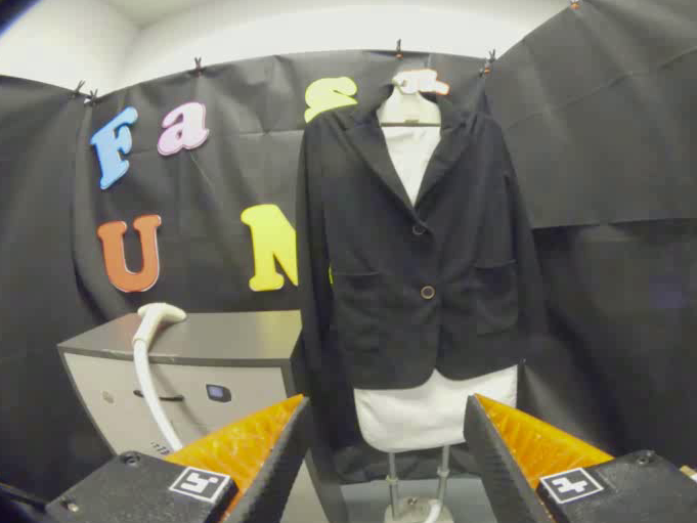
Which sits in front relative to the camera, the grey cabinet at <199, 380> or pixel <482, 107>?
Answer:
The grey cabinet at <199, 380> is closer to the camera.
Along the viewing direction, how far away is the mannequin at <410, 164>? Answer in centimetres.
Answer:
58.4 centimetres from the camera.
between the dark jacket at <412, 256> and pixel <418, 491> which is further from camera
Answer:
Pixel <418, 491> lies farther out.
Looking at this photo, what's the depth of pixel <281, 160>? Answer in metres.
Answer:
Roughly 1.034 metres from the viewpoint.
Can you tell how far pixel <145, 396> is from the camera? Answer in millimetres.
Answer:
Depth: 398 millimetres.
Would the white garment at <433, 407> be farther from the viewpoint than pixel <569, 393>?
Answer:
No.
